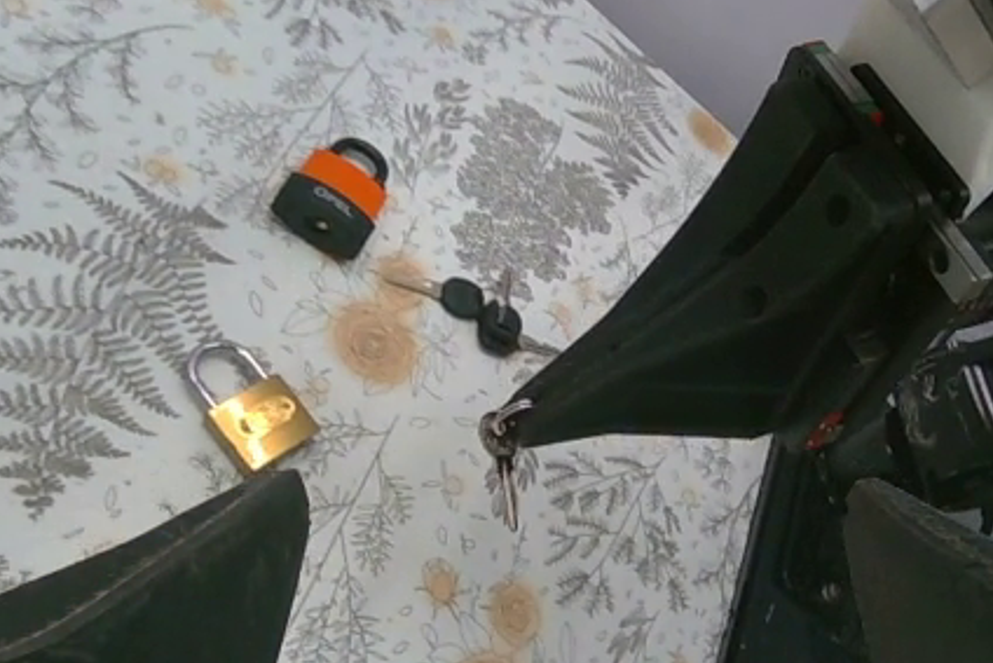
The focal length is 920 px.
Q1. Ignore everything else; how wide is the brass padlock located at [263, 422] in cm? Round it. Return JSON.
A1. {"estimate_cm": 3}

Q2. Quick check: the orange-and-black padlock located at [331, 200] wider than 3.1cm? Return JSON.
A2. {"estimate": true}

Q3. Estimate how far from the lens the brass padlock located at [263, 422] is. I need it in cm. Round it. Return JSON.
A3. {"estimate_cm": 37}

